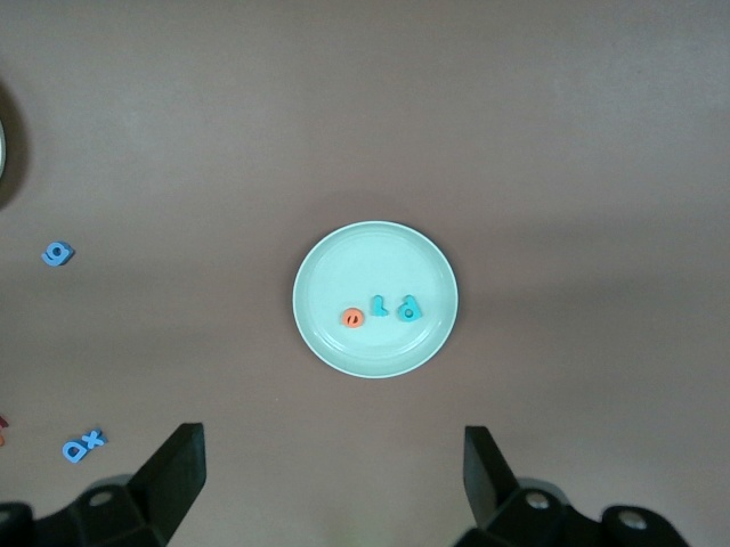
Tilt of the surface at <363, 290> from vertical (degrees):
89°
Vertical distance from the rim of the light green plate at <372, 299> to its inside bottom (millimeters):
17 mm
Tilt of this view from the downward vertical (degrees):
14°
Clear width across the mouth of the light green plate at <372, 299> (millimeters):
188 mm
